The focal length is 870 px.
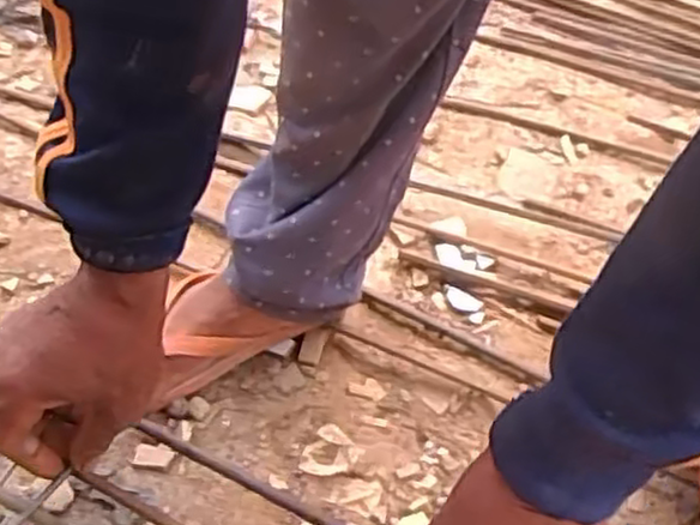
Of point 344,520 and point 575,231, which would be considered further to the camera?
point 575,231

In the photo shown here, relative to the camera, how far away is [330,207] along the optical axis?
0.675 meters

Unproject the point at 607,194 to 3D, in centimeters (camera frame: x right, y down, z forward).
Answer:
(26.1, -6.6, 91.5)

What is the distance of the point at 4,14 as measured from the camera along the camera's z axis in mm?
1171

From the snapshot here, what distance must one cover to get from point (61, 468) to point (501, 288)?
47.7 cm

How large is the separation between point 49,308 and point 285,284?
0.289 metres

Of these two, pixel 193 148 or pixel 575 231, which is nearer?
pixel 193 148

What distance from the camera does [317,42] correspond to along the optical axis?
60.2 centimetres

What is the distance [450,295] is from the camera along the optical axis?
0.833 meters

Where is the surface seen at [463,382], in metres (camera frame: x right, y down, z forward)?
(0.099, 0.106, 0.763)

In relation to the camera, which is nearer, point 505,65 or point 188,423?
point 188,423

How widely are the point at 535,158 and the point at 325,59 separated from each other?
16.28 inches

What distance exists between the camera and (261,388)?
0.772 meters

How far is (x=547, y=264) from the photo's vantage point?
859mm

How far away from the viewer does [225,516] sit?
2.226 ft

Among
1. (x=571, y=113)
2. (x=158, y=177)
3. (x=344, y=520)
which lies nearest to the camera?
(x=158, y=177)

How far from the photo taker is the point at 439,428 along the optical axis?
734 mm

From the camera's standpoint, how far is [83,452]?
47.2cm

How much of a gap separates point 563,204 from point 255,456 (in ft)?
1.368

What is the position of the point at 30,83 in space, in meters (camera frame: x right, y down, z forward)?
(-0.376, -0.208, 1.052)

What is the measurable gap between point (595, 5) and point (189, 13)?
35.02 inches

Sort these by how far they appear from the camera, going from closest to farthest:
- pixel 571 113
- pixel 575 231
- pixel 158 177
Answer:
pixel 158 177, pixel 575 231, pixel 571 113

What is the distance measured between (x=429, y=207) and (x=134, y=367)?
52.6 cm
